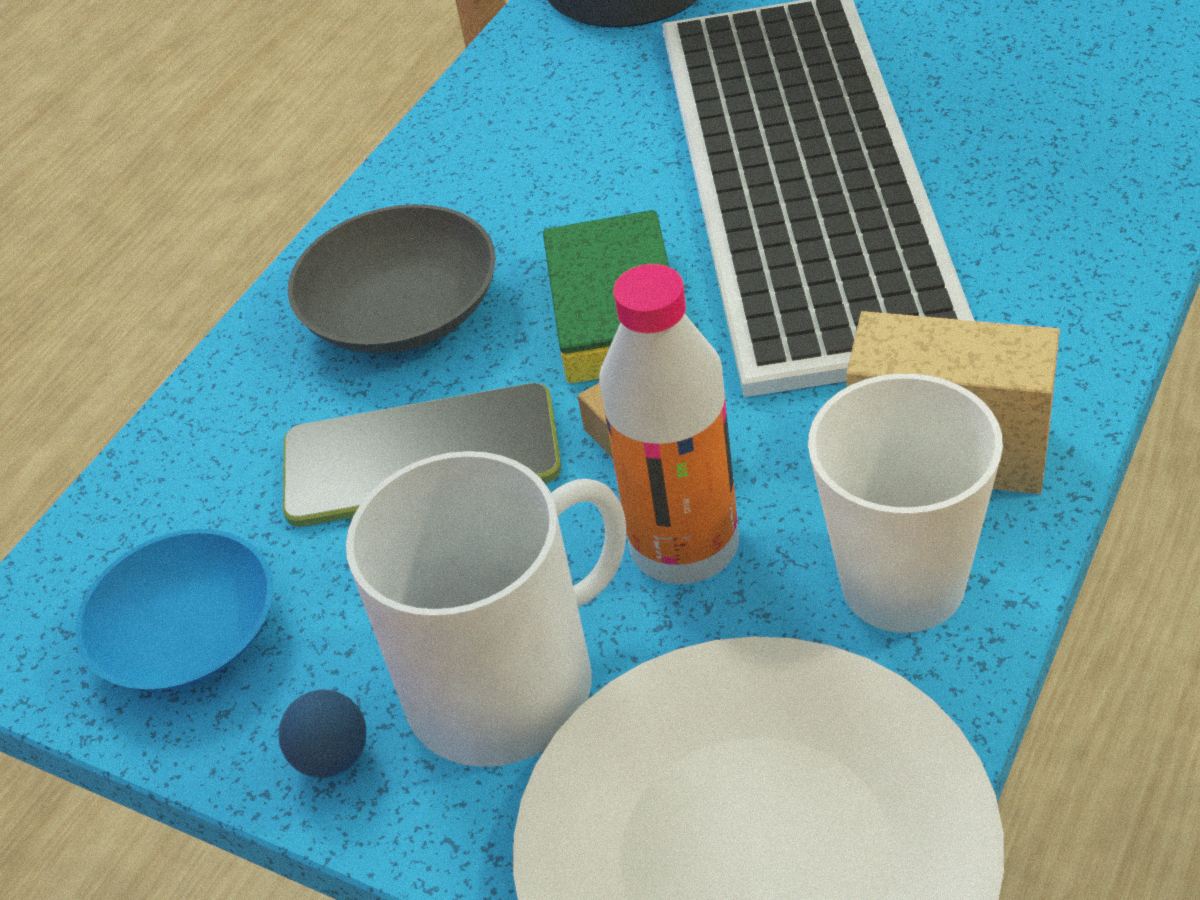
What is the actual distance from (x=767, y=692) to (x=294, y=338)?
1.261ft

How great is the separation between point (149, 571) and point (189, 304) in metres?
1.495

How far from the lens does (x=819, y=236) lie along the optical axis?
950mm

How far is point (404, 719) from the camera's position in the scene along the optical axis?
2.548 ft

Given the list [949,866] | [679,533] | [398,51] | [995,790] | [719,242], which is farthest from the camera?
[398,51]

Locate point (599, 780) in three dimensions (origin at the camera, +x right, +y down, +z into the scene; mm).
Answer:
(0, 146, 727)

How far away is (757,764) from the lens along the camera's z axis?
0.731m

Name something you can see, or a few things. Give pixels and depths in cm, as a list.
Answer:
- bowl [174, 609]: 83.6 cm
- mug [502, 643]: 69.1 cm

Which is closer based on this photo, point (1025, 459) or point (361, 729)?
point (361, 729)

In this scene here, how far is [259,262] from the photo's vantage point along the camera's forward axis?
2.322 m

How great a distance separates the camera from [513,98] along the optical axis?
1113mm

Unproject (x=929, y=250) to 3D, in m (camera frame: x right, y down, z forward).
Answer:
(0.186, -0.112, 0.930)

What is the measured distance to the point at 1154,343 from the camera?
2.892 ft

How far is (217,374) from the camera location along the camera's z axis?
96.0cm

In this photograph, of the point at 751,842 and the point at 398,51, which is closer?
the point at 751,842

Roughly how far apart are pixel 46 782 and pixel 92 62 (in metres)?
1.425

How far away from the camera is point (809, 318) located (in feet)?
2.966

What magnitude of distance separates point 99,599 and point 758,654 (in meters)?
0.332
